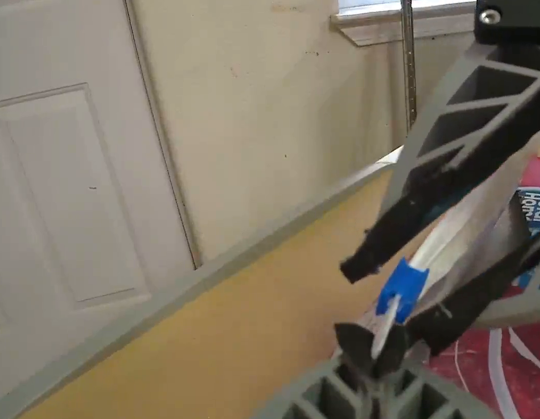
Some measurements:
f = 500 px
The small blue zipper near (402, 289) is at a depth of 0.114 m.
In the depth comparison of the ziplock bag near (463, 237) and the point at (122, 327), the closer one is the ziplock bag near (463, 237).
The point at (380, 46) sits 1.093 m from the camera.
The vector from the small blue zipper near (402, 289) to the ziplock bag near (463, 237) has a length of 0.021 m.
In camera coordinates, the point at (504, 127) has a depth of 0.113 m.
